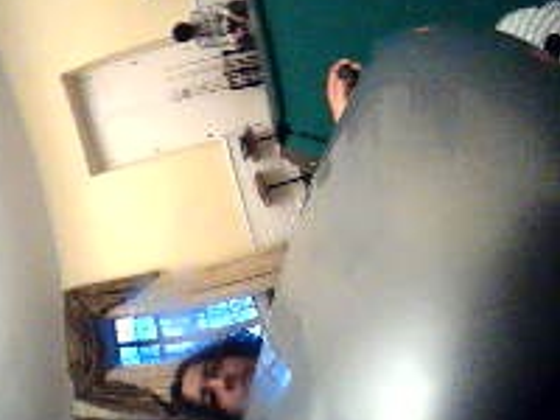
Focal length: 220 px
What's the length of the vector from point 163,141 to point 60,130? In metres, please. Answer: about 1.553 m
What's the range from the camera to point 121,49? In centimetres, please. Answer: about 164.8 cm
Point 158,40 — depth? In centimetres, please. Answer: about 177.2 cm
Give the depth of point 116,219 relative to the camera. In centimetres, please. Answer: about 237.7 cm
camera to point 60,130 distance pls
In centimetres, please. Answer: about 183.4 cm
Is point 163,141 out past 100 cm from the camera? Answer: yes
